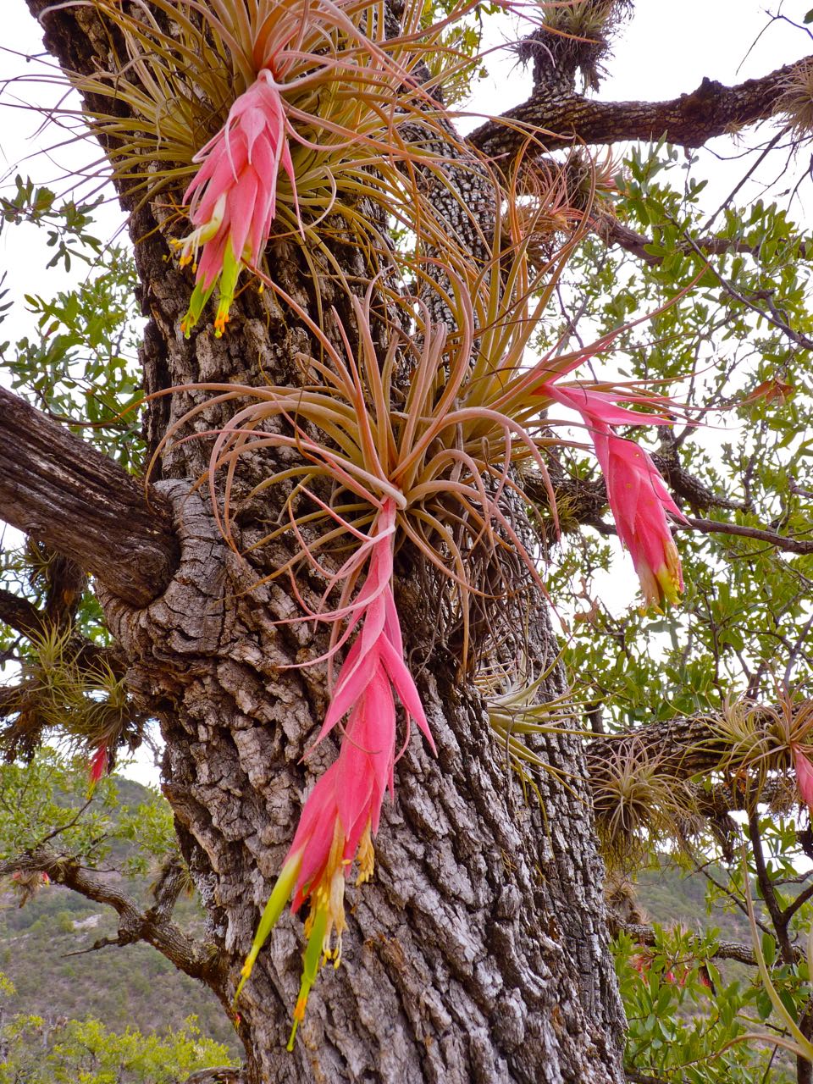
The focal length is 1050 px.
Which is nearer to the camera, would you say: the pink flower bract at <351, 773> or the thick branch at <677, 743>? the pink flower bract
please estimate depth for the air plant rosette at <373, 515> approximately 28.2 inches
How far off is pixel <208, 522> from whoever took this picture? approximately 29.6 inches
